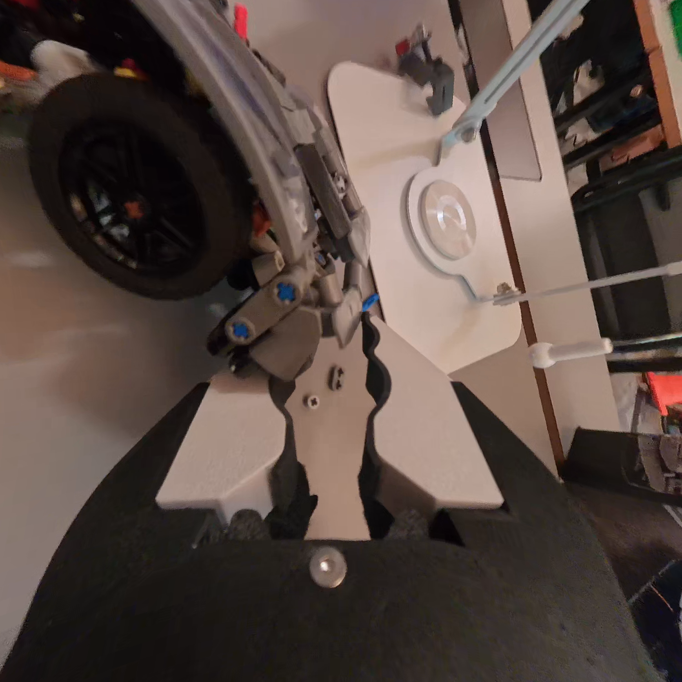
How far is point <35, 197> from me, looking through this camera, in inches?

Somewhere near 4.8 in.

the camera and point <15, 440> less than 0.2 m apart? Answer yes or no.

Yes.

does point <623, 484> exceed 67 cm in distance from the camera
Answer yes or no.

No.

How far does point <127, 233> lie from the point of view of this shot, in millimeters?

Its depth is about 91 mm.

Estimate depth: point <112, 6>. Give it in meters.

Estimated at 0.074 m.

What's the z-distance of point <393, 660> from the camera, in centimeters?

Close to 4.0 cm.

